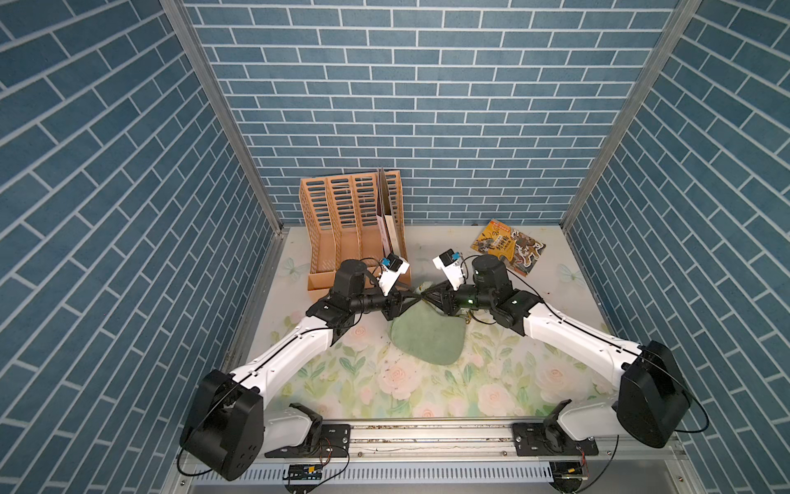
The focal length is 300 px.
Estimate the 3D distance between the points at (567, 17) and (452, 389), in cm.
98.9
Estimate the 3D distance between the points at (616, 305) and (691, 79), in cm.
63.6
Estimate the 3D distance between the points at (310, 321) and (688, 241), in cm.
88.3
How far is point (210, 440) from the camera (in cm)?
41.6
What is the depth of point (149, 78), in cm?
65.5
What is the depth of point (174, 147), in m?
0.72
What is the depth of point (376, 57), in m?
0.80
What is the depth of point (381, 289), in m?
0.71
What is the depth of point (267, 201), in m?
1.15
